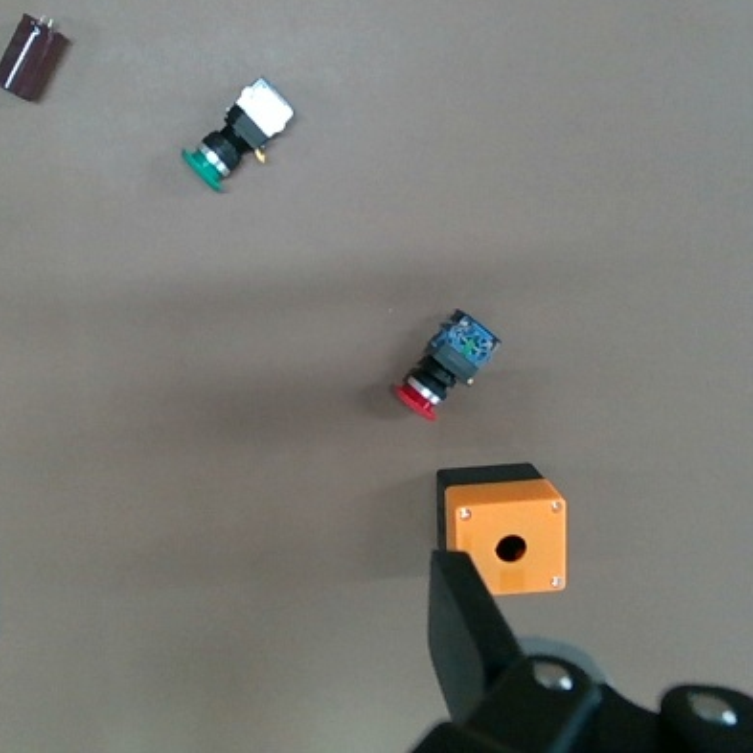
- Along the approach axis only, how far from the fingertips to the orange box seen at 508,531? [mm]
- 334 millimetres
- Could you tell me how far to the left or right the orange box seen at 508,531 is from the fingers? [mm]
- 182 millimetres right
